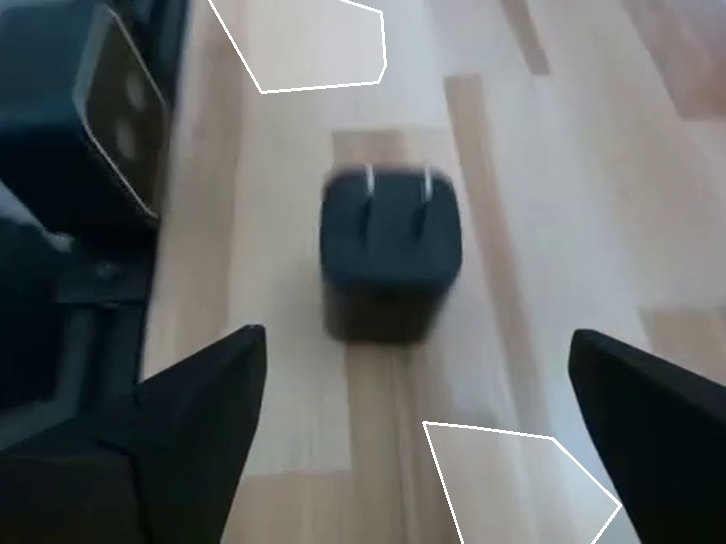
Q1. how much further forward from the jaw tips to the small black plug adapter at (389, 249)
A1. That'd be 1.1 cm.

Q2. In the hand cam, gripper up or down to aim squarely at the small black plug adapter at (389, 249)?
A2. Should be up.

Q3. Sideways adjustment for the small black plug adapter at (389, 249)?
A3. For the small black plug adapter at (389, 249): 0.7 cm left.

